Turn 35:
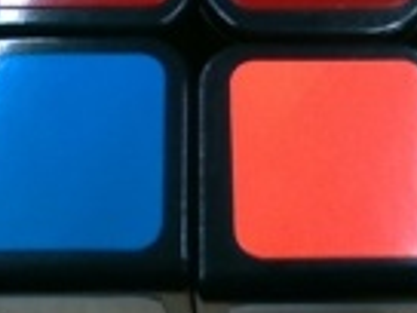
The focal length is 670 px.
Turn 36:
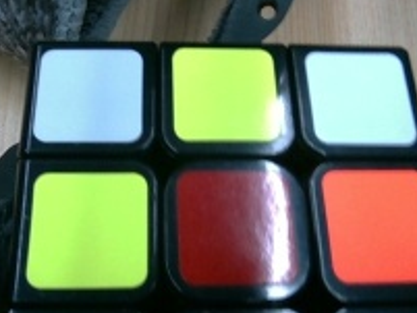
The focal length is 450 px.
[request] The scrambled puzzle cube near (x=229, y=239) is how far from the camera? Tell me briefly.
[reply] Close to 5.0 centimeters.
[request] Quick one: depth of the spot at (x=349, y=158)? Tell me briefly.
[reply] About 5.6 centimeters.
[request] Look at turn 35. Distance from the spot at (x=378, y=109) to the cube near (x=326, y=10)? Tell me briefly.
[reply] 1.2 centimeters
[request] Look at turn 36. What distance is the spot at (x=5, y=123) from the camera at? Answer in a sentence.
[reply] I'd estimate 12.0 centimeters.
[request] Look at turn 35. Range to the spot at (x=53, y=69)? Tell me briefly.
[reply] Roughly 6.3 centimeters from the viewpoint.
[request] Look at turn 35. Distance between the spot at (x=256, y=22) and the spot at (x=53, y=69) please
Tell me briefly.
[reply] 2.0 centimeters
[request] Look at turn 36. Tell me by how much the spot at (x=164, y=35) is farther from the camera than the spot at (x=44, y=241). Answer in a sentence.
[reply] The gap is 8.9 centimeters.
